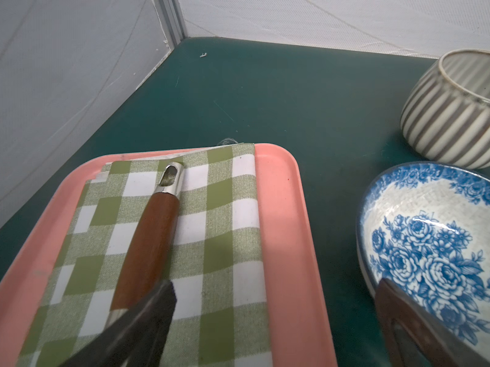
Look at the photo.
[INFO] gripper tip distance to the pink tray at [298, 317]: 5.7 cm
